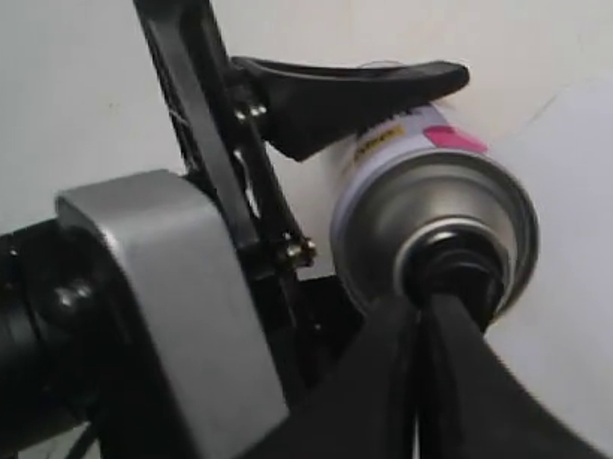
Distance from the claw tips to the can located at (x=423, y=186) is estimated at 0.119 metres.
